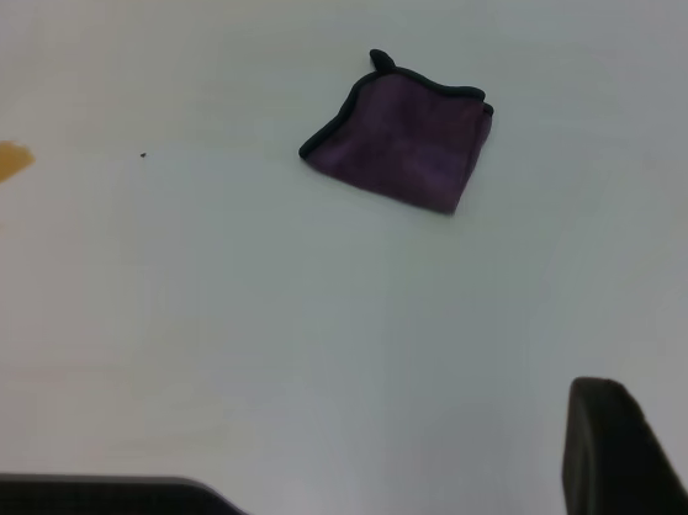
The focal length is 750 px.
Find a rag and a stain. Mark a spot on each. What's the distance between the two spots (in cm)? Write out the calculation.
Rag: at (405, 147), depth ~ 58.0 cm
Stain: at (6, 159), depth ~ 57.7 cm
Difference across the image ~ 30.4 cm
Depth difference = 58.0 - 57.7 = 0.3 cm
Total distance = sqrt(difference across the image**2 + depth difference**2) = sqrt(30.4**2 + 0.3**2) = 30.4 cm
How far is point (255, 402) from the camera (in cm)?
48.3
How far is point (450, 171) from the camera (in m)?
0.57
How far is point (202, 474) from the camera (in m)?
0.46
